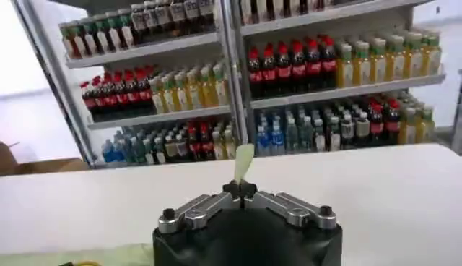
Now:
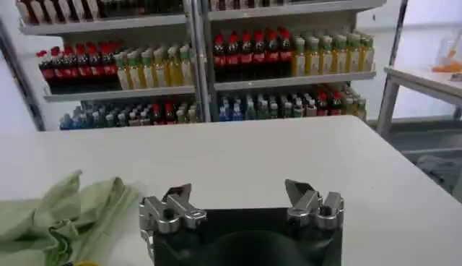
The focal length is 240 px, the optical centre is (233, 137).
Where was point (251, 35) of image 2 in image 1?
[288, 46]
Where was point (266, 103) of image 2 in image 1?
[308, 118]
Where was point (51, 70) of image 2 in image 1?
[92, 99]
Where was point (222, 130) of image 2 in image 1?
[264, 168]
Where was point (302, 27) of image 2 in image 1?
[347, 32]
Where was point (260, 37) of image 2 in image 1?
[299, 48]
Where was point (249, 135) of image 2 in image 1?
[298, 175]
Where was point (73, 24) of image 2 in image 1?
[111, 54]
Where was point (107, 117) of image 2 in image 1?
[144, 141]
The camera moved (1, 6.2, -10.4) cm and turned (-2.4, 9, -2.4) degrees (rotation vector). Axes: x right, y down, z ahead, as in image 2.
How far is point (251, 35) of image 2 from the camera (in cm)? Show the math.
In image 1: (288, 46)
Lens distortion: small
Without the rotation = (288, 46) rotated by (2.4, -9, 2.4) degrees = (254, 38)
Parallax in x = 254 - 251 = 3 px, too small to triangulate
Depth by eye ≈ 129.0 cm
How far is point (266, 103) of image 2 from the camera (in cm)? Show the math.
In image 1: (308, 118)
Lens distortion: small
Without the rotation = (308, 118) rotated by (2.4, -9, 2.4) degrees = (269, 111)
Parallax in y = 111 - 103 = 8 px, too small to triangulate
Depth by eye ≈ 137.4 cm
